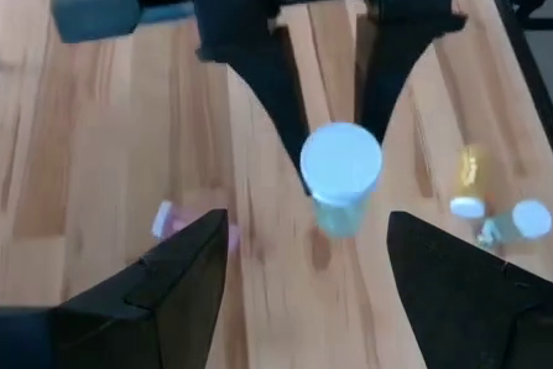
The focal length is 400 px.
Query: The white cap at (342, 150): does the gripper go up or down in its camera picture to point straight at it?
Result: Up.
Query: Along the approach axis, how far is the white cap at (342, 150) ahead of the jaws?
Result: 2.3 centimetres.
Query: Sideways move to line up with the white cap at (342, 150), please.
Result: 0.9 centimetres right.
